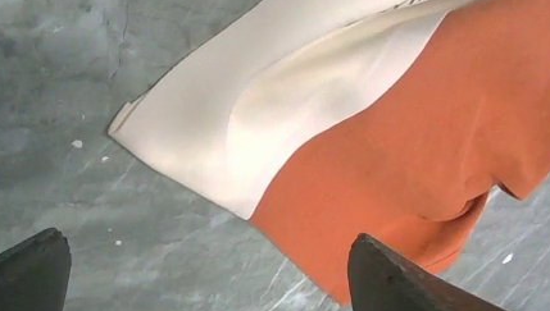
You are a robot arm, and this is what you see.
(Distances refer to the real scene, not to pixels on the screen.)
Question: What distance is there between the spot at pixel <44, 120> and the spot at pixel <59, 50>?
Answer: 2.2 cm

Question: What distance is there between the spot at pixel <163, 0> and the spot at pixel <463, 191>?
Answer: 18.2 cm

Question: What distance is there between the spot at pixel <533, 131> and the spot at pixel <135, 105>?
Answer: 19.1 cm

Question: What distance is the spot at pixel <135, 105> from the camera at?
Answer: 17.3 cm

